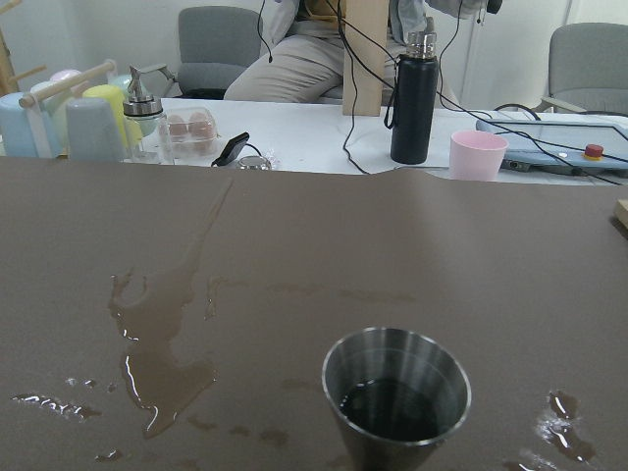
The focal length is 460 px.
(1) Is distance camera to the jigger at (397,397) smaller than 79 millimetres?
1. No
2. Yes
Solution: 1.
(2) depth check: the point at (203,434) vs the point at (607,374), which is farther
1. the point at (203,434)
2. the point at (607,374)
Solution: 2.
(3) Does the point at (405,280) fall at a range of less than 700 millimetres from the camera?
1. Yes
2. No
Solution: 1.
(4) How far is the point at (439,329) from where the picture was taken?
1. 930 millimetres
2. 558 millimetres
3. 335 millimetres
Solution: 3.
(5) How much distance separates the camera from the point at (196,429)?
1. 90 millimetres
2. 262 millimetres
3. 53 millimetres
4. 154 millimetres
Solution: 2.
